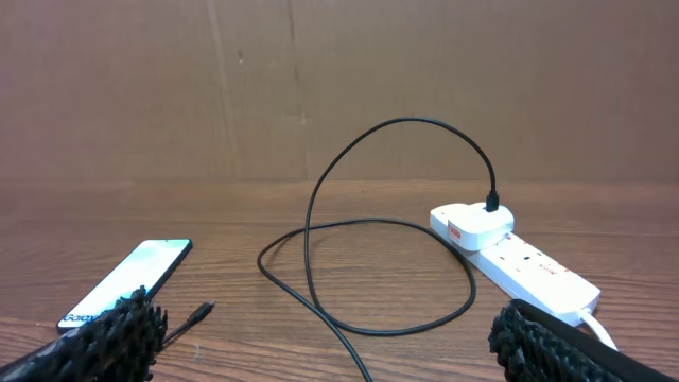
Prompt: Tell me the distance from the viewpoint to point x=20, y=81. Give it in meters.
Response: 0.678 m

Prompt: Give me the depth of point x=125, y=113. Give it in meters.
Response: 0.670 m

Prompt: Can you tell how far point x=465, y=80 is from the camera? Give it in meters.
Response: 0.550 m

